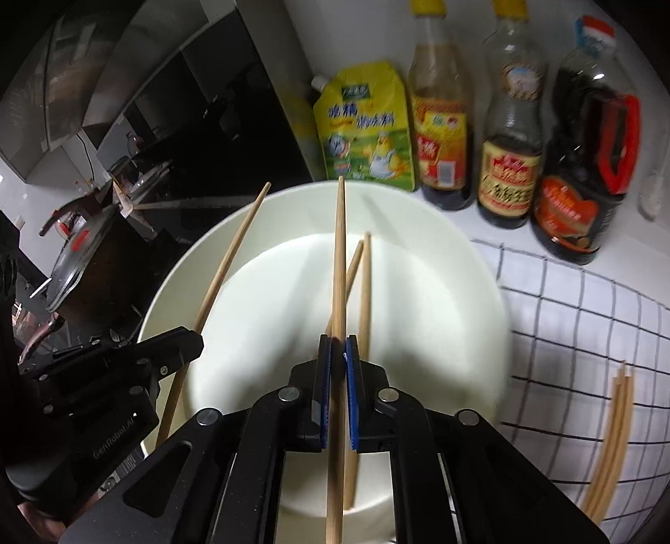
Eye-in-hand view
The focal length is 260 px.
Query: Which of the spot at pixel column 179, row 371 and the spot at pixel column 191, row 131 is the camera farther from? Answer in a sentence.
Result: The spot at pixel column 191, row 131 lies farther out.
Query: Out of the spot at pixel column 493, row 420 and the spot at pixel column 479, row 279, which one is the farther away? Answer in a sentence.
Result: That would be the spot at pixel column 479, row 279.
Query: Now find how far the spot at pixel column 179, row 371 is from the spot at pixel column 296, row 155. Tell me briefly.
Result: Roughly 277 mm in a straight line.
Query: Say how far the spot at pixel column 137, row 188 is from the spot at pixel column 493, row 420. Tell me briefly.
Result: Somewhere around 1277 mm.
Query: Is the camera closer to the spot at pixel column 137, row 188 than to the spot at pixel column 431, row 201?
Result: No
